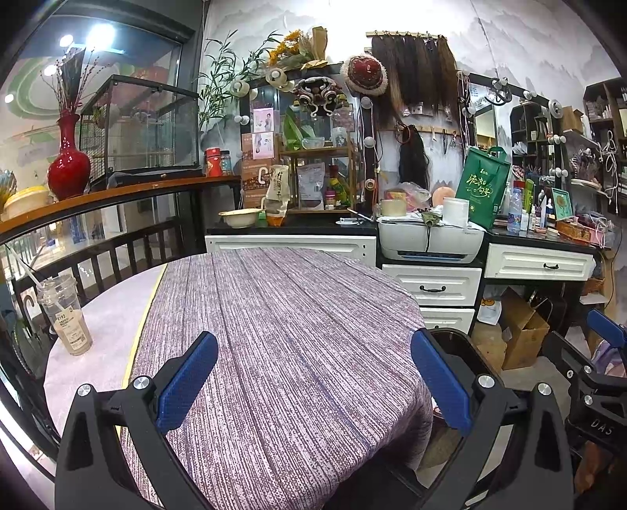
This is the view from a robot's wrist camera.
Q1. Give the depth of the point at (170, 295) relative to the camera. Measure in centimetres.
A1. It's 47.8cm away.

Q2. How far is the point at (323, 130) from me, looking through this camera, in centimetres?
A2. Roughly 111.9cm from the viewpoint.

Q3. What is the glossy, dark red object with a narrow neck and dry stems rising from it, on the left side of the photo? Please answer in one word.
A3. Vase

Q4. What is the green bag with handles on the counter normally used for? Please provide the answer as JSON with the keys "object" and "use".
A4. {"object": "green bag", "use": "carrying items"}

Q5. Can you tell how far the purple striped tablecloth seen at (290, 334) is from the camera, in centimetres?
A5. 35.2cm, roughly.

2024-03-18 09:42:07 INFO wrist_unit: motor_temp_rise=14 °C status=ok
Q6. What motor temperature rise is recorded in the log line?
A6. The recorded motor temperature rise is 14 °C.

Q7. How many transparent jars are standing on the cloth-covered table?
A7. There is one transparent jar on the table.

